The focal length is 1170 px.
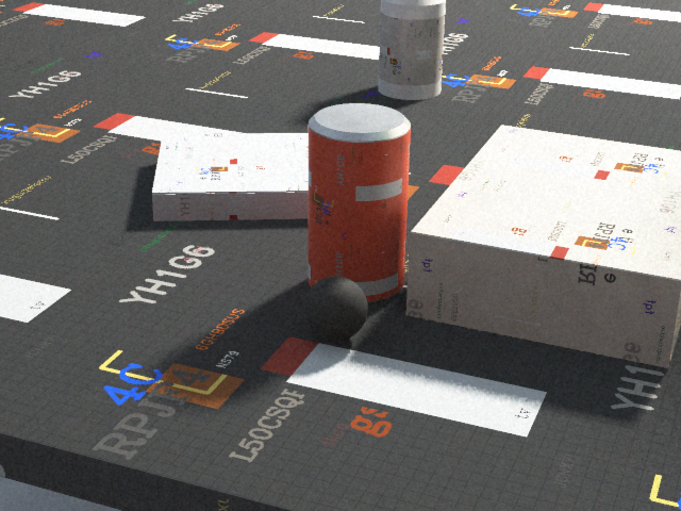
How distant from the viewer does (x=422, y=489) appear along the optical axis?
0.601 m

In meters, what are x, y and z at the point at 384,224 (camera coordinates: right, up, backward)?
(0.029, 0.020, -0.754)

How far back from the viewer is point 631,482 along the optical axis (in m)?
0.608

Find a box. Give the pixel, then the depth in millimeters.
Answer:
[566, 244], 727 millimeters

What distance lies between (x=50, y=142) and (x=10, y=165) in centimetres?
6.2

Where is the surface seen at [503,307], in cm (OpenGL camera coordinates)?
(10.3, -3.3, -73.7)

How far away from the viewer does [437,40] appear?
1.160 metres

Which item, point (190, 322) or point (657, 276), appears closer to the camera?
point (657, 276)

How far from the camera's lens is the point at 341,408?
66.8 centimetres

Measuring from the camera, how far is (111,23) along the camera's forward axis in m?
1.418

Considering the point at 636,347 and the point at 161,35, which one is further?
the point at 161,35

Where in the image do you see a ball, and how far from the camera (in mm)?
(335, 309), 712 mm

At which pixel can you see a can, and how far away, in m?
[359, 197], 0.740 m

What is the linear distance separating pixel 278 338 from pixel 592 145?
0.308 m

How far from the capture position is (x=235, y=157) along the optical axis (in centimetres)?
95.8

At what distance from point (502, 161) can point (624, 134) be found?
28.3 centimetres

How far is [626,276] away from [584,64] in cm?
65.2

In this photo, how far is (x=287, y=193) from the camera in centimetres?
89.6

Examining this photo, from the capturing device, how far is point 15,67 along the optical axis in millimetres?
1250
